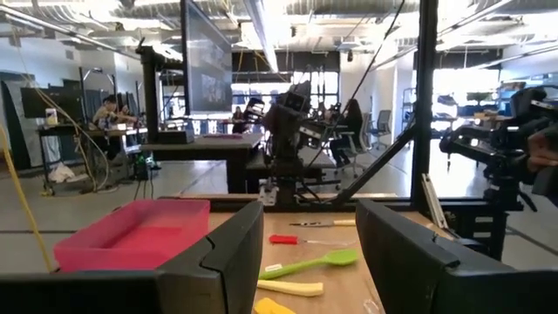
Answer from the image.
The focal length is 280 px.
[request] the green spoon @ (342,257) less than 0.3 meters from the end effector fingertips
[reply] no
